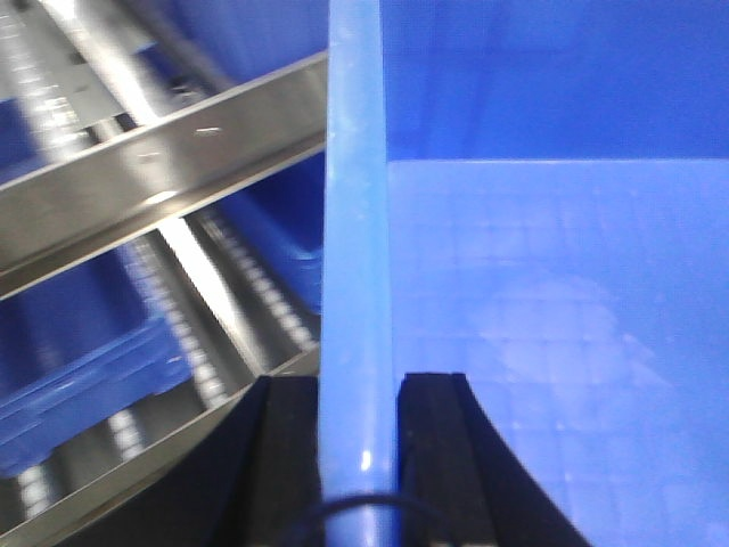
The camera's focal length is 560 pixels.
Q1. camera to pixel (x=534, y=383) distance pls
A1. 27.0 cm

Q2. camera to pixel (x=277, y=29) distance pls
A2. 48.9 cm

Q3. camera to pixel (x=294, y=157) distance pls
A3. 55.1 cm

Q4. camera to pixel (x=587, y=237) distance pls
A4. 30.3 cm

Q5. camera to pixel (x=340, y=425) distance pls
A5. 9.3 cm

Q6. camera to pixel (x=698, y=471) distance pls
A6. 25.9 cm

